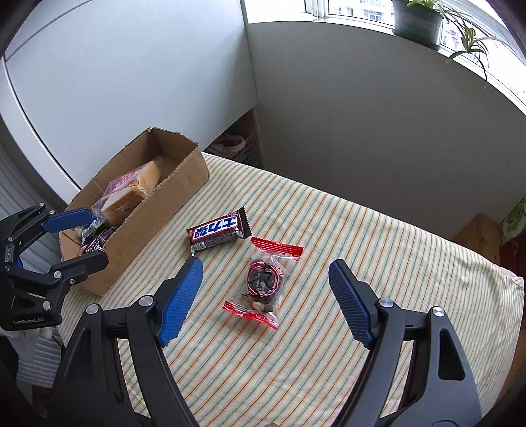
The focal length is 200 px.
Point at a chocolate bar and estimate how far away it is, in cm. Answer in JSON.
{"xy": [230, 227], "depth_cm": 22.2}
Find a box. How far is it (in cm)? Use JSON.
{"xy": [183, 171], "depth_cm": 23.8}
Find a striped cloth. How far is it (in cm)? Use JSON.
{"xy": [240, 372], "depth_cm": 14.7}
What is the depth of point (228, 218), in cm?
23.1
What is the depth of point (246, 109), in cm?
64.8
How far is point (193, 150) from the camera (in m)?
0.264
